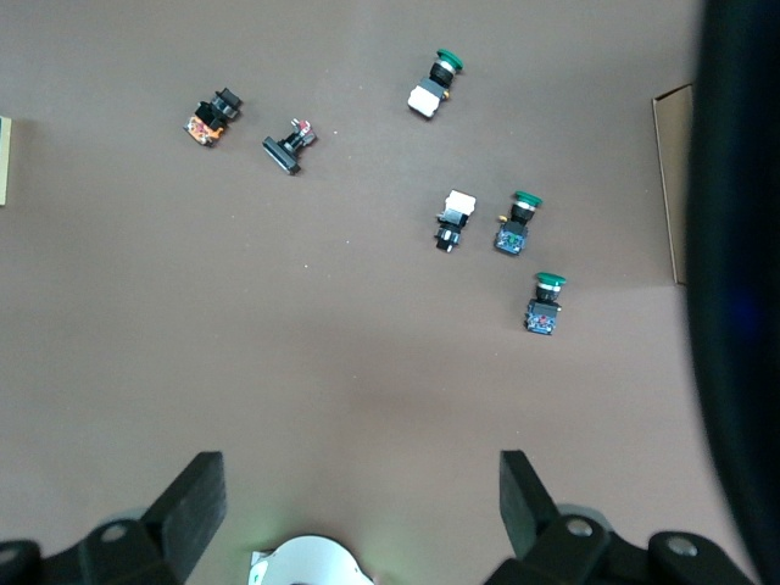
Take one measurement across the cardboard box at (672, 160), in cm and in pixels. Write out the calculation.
True span ~ 23.3 cm
Endpoints: (672, 90), (672, 276)
Span in pixels = 276 - 90 = 186 px
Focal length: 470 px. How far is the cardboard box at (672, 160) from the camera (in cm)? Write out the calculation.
Distance from the camera = focal length * true span / span in pixels = 470 * 23.3 / 186 = 58.9 cm
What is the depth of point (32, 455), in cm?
72.5
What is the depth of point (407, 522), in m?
0.704
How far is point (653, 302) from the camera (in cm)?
63.5
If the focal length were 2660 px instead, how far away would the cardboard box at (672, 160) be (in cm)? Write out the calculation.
Distance from the camera = focal length * true span / span in pixels = 2660 * 23.3 / 186 = 333.2 cm
